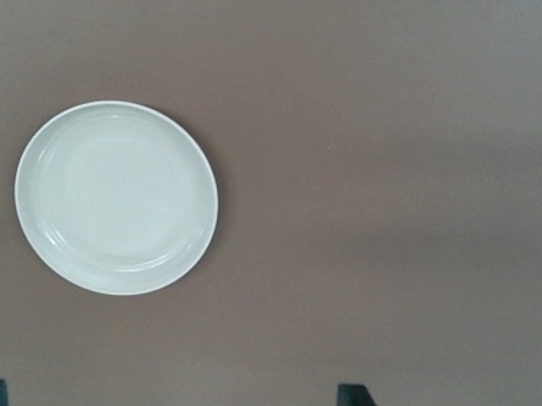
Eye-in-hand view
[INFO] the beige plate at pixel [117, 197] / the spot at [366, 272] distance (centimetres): 26.7
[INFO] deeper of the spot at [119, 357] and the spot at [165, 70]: spot at [119, 357]
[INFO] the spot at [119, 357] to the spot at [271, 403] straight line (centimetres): 18.0
